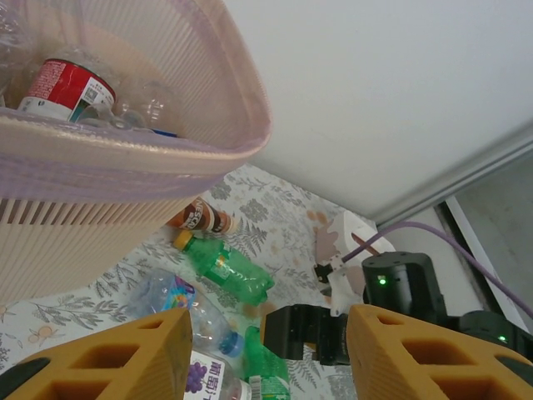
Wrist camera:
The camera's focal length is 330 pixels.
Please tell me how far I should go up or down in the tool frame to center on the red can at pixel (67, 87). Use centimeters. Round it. 4cm up
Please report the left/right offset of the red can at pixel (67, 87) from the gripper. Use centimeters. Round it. 17cm left
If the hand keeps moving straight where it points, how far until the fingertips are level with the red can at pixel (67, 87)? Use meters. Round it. 0.21m
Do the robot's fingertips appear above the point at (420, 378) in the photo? yes
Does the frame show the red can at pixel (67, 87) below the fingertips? no
